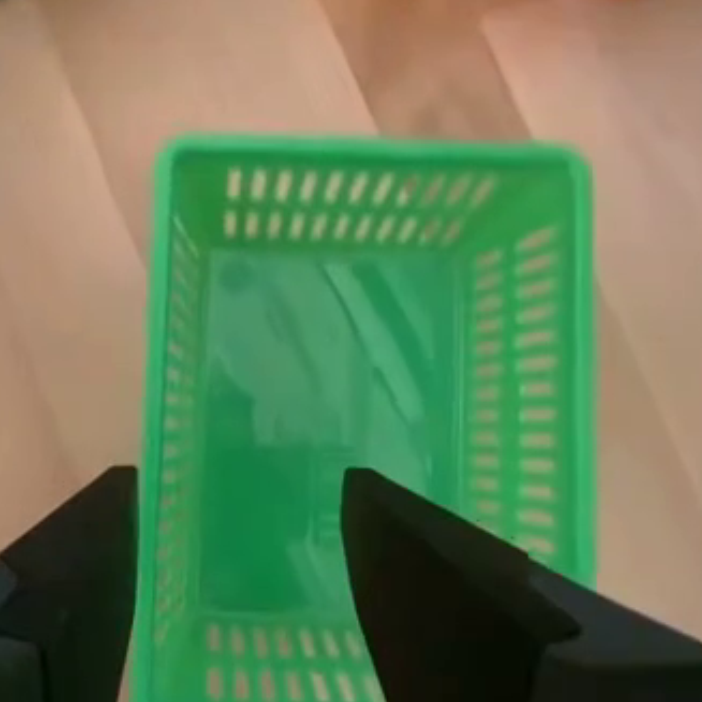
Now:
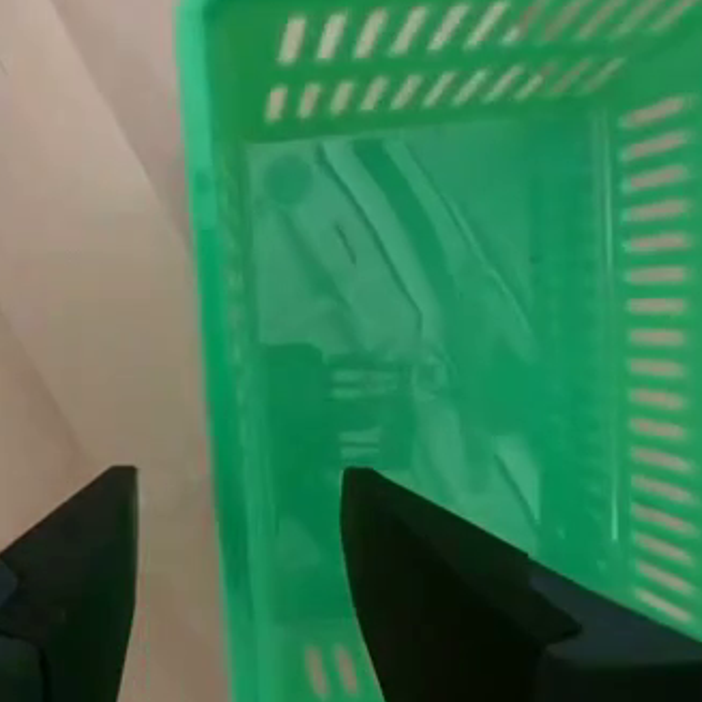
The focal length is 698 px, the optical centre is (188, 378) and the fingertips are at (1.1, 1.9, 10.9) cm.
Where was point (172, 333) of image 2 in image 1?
[141, 374]
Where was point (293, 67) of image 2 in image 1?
[237, 201]
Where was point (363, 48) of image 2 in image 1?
[282, 194]
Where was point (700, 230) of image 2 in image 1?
[506, 339]
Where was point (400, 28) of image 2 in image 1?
[303, 184]
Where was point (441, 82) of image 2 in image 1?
[341, 223]
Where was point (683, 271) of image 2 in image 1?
[498, 367]
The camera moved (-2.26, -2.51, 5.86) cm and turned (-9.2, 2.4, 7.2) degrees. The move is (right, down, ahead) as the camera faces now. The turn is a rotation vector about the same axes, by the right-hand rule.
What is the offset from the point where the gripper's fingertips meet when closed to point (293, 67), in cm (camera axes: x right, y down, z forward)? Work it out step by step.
Match in image 1: (237, 201)
Lens distortion: small
Corrected for the turn = (237, 201) rotated by (9.2, -2.4, -7.2) degrees = (179, 73)
Shift in x = 179 - 293 = -114 px
Pixels from centre = 179 - 188 = -9 px
Depth = (focal length * move right - pixels from centre * move ahead) / shift = (698 * (-2.26) - (-9) * 5.86) / (-114) = (-1577.48 - (-52.74)) / (-114) = -1524.74 / (-114) = 13.4 cm
Right of the camera = (x - centre x) * depth / focal length = (293 - 188) * 13.4 / 698 = 2.0 cm
Down from the camera = (y - centre y) * depth / focal length = (67 - 378) * 13.4 / 698 = -6.0 cm
Offset = (right, down, depth) - fingertips = (2.0, -6.0, 13.4) - (1.1, 1.9, 10.9) = (0.9, -7.9, 2.5) cm
Between the fingers? no
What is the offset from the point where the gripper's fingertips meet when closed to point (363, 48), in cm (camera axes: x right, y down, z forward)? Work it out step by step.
Match in image 1: (282, 194)
Lens distortion: small
Corrected for the turn = (282, 194) rotated by (9.2, -2.4, -7.2) degrees = (225, 60)
Shift in x = 225 - 363 = -138 px
Pixels from centre = 225 - 188 = 37 px
Depth = (focal length * move right - pixels from centre * move ahead) / shift = (698 * (-2.26) - 37 * 5.86) / (-138) = (-1577.48 - 216.82) / (-138) = -1794.3 / (-138) = 13.0 cm
Right of the camera = (x - centre x) * depth / focal length = (363 - 188) * 13.0 / 698 = 3.3 cm
Down from the camera = (y - centre y) * depth / focal length = (48 - 378) * 13.0 / 698 = -6.1 cm
Offset = (right, down, depth) - fingertips = (3.3, -6.1, 13.0) - (1.1, 1.9, 10.9) = (2.2, -8.0, 2.1) cm
Between the fingers? no
